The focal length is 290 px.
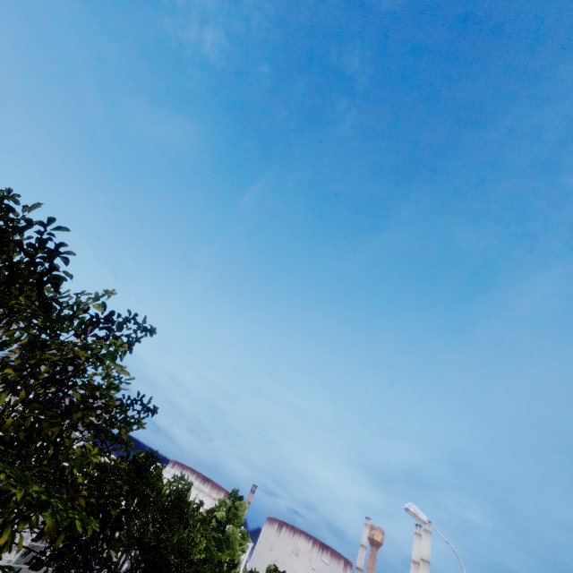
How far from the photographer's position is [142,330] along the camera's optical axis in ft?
21.7

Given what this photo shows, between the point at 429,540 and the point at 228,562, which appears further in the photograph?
the point at 429,540

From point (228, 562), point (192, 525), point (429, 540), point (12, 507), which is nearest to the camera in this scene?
point (12, 507)

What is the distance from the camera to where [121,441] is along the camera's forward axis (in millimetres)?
6234

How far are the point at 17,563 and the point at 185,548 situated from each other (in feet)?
31.8

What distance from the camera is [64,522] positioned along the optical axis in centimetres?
264

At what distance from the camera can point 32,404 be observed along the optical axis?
3186 mm

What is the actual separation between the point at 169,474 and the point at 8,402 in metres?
64.6

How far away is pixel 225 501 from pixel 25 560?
45.5 feet

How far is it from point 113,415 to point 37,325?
1571mm

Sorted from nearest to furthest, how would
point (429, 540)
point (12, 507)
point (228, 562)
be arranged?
point (12, 507), point (228, 562), point (429, 540)

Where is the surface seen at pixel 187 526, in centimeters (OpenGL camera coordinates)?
(-391, -951, -1134)

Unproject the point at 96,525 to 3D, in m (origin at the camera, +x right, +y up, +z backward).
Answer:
(-2.05, -2.57, -3.09)

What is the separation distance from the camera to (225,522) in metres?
25.6

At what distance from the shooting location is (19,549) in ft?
12.5

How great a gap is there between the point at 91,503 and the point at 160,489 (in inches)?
47.4

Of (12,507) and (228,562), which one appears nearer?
(12,507)

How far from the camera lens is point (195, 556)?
11891 millimetres

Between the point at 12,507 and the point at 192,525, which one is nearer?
the point at 12,507

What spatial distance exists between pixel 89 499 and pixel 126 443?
236 centimetres

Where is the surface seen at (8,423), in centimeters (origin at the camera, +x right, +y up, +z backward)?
(-330, -162, -340)

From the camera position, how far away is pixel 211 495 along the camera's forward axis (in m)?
52.0

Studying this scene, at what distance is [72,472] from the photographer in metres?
3.28
